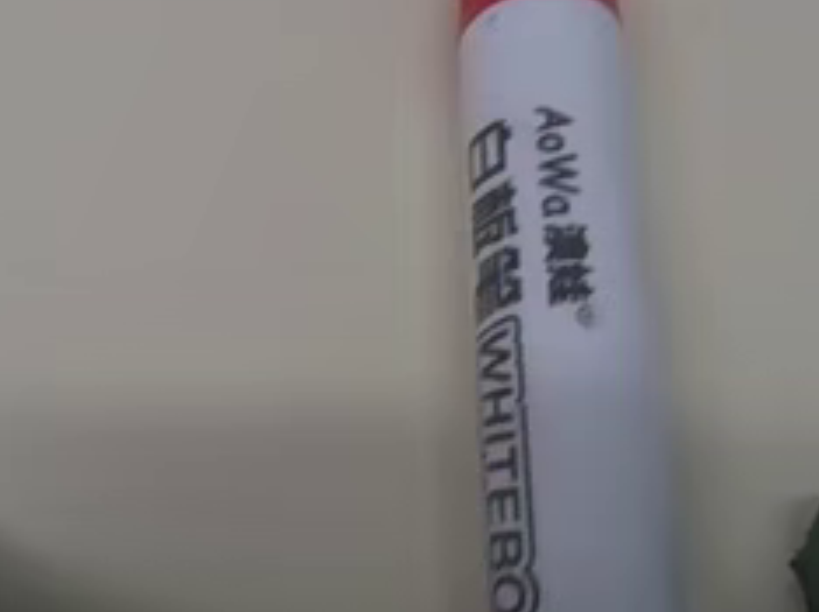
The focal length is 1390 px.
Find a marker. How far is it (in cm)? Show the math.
Position in the image: (561, 603)
Endpoints: (485, 508), (674, 497)
Apparent size = √((674 - 485)² + (508 - 497)²) = 189 px
Actual size ≈ 1.4 cm
Distance = focal length × actual size / apparent size = 1390 × 1.4 / 189 = 10.3 cm
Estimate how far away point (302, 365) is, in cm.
11.6
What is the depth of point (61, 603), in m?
0.11
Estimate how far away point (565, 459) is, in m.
0.10
